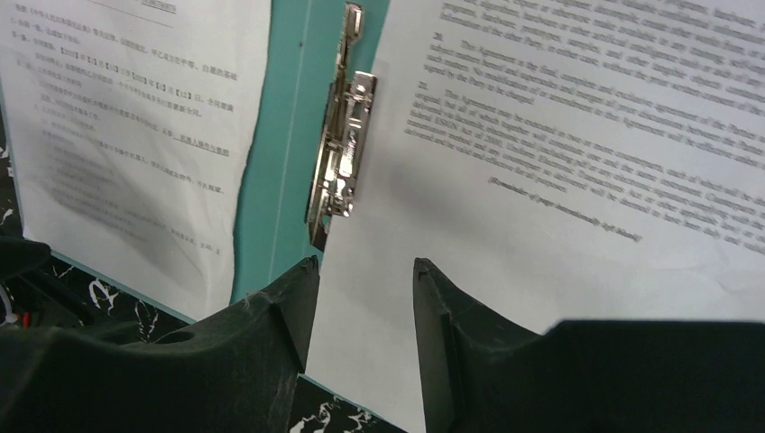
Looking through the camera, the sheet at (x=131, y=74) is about 23.5 centimetres away.
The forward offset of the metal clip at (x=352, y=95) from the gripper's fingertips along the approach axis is 8.3 centimetres.
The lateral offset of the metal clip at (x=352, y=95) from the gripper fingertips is 0.6 centimetres to the left.
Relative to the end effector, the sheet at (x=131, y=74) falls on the left.
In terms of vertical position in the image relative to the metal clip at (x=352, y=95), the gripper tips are further down.
